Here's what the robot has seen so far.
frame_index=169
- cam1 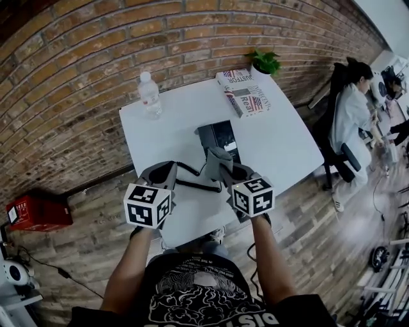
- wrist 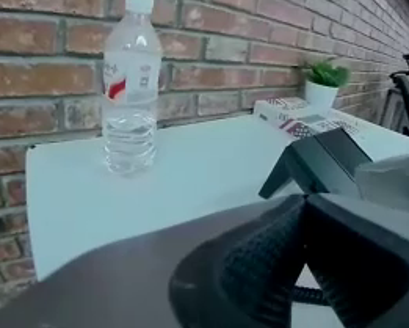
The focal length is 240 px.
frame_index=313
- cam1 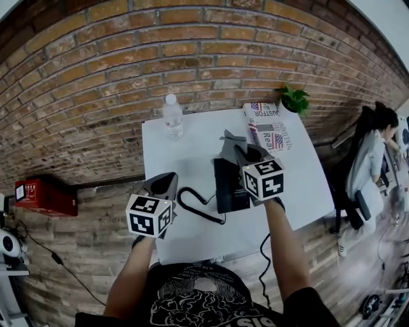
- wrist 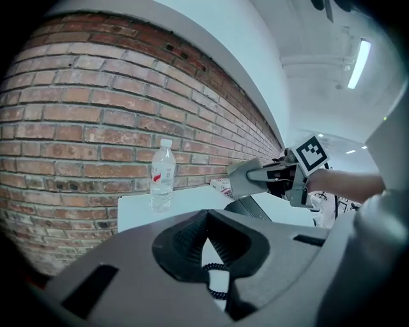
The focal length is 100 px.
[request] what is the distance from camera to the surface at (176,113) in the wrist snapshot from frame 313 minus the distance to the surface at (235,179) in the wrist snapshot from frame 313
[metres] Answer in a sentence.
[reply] Seen from the camera, the surface at (176,113) in the wrist snapshot from frame 313 lies further off than the surface at (235,179) in the wrist snapshot from frame 313 by about 0.094 m.
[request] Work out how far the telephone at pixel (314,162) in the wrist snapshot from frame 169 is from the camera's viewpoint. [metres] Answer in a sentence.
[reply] The telephone at pixel (314,162) in the wrist snapshot from frame 169 has a depth from the camera of 0.244 m.
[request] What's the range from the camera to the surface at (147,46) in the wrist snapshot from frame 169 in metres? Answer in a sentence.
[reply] The surface at (147,46) in the wrist snapshot from frame 169 has a depth from the camera of 0.265 m.
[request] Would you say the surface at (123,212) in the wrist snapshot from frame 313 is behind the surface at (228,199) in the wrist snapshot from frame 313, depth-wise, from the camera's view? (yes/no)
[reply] no
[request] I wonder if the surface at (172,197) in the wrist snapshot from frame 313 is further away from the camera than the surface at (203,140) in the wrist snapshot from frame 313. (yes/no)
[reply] no
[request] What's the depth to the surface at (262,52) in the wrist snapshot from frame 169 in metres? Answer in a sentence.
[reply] From the lens, the surface at (262,52) in the wrist snapshot from frame 169 is about 0.523 m away.
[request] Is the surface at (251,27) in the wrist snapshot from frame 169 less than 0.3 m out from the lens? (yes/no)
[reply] no
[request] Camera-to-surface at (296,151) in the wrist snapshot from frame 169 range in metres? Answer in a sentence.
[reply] The range from the camera to the surface at (296,151) in the wrist snapshot from frame 169 is 0.248 m.
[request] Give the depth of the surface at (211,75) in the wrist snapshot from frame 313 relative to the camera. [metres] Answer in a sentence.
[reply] The surface at (211,75) in the wrist snapshot from frame 313 appears at a camera distance of 0.414 m.
